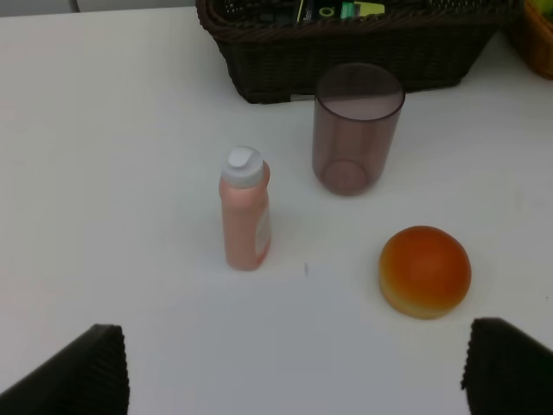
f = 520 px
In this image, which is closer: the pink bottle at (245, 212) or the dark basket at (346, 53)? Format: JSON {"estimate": "pink bottle"}
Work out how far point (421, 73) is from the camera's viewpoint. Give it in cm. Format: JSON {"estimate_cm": 52.3}
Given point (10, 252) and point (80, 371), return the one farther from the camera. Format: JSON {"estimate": "point (10, 252)"}
